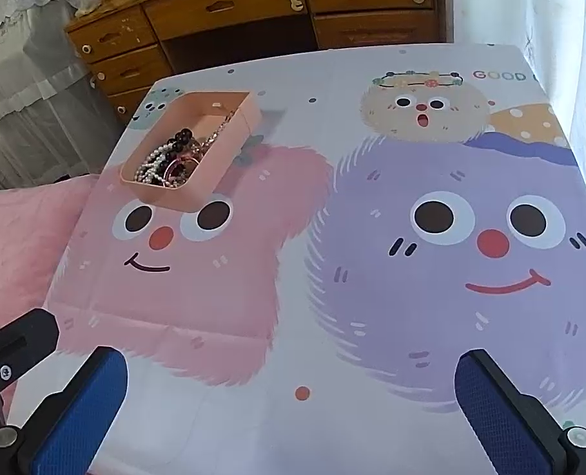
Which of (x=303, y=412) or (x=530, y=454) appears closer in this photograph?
(x=530, y=454)

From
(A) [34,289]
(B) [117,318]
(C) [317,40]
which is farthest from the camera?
(C) [317,40]

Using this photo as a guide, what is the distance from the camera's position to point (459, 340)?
0.320 m

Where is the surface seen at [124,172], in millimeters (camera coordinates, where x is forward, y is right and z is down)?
(502, -228, -90)

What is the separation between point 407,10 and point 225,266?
89.0 centimetres

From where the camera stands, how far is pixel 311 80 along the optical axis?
589 mm

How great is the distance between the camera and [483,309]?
0.329 meters

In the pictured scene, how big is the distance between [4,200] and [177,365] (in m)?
0.894

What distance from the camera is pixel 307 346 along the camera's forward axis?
352 mm

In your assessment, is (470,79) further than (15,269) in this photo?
No

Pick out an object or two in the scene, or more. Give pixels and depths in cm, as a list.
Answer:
- cartoon-print table (339,459): 28.9 cm
- pink rectangular box (236,137): 51.5 cm

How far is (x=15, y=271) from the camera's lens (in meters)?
0.718

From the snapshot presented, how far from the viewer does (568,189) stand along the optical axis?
0.371 meters

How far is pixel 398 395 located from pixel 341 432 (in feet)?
0.186

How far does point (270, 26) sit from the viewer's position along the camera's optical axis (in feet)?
3.569

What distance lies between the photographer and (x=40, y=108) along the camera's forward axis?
1.301 m

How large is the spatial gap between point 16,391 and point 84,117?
1.313 metres

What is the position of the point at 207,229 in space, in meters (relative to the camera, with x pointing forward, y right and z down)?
(0.461, -0.100, -0.010)
